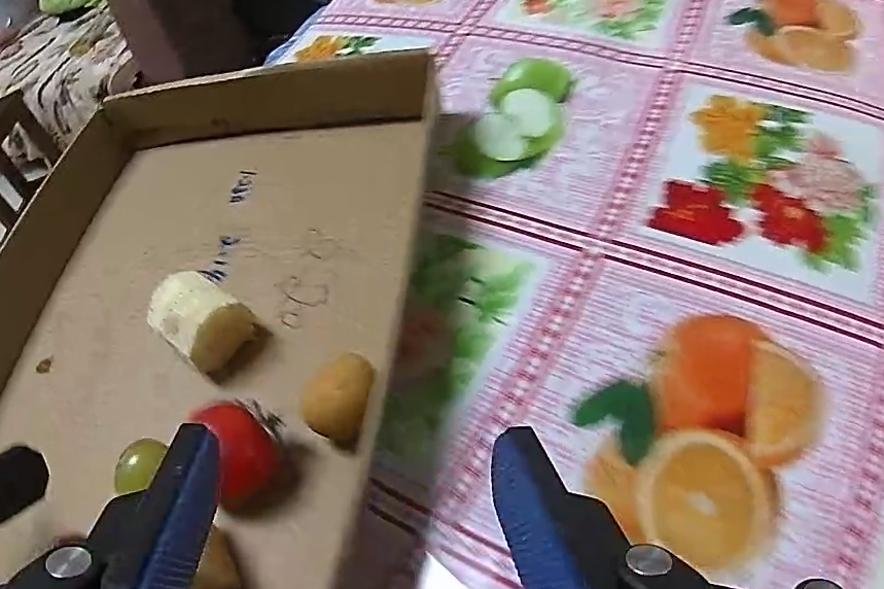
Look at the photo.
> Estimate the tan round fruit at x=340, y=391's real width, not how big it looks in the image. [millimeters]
Probably around 22 mm.
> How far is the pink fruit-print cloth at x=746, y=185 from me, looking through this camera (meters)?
Close to 0.220 m.
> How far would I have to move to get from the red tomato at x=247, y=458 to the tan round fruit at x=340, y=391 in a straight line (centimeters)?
Straight line: 3.6 cm.
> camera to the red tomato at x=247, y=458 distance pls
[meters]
About 0.189 m.
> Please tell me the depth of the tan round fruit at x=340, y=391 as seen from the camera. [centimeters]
Around 19.6 cm.
